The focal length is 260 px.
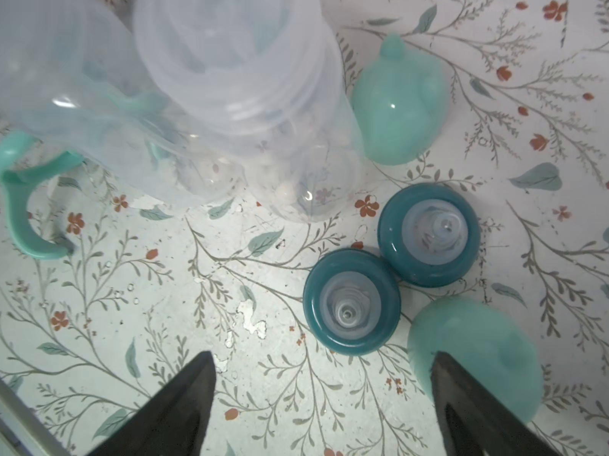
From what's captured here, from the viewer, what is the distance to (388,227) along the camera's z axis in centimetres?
17.0

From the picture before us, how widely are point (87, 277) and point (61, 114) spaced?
17.9cm

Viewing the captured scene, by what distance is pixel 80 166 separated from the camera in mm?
250

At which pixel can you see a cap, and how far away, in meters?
(475, 355), 0.129 meters

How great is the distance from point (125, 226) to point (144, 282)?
5.0cm

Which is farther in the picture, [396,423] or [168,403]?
[396,423]

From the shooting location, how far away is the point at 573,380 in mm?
152

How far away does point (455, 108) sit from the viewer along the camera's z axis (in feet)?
0.61

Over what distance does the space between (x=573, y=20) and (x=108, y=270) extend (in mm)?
414

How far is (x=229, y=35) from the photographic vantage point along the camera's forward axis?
0.220 ft

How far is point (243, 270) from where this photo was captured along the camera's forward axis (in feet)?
0.68

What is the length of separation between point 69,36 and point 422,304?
8.47 inches

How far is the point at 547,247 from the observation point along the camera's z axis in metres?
0.16

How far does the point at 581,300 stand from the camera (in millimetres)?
155

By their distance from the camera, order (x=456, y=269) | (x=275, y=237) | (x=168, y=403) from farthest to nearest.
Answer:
(x=275, y=237) > (x=456, y=269) > (x=168, y=403)

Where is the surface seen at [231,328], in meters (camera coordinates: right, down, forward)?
(-0.055, 0.072, 0.203)

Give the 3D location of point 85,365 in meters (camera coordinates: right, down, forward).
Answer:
(-0.177, 0.104, 0.224)

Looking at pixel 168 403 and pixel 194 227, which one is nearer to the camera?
pixel 168 403
